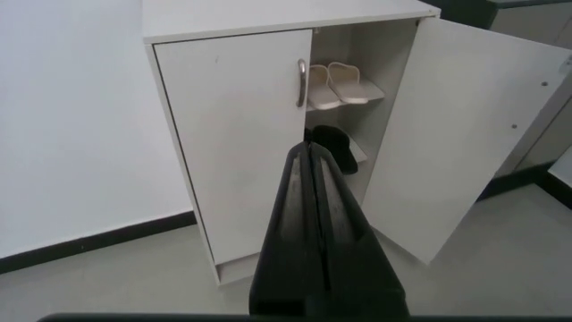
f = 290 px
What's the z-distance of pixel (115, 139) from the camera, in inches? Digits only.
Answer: 27.8
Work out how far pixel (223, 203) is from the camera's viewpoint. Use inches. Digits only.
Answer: 23.5
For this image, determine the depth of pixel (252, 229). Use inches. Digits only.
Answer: 27.6
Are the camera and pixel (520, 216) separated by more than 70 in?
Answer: no
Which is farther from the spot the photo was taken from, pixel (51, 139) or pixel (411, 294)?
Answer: pixel (411, 294)
